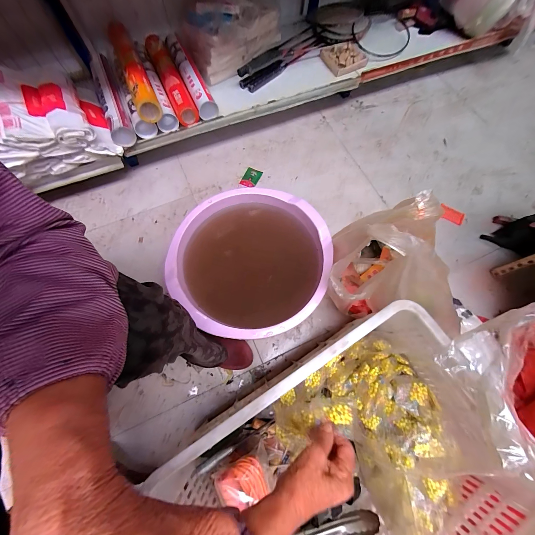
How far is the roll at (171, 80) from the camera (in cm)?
76.5
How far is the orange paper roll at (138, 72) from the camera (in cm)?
69.1
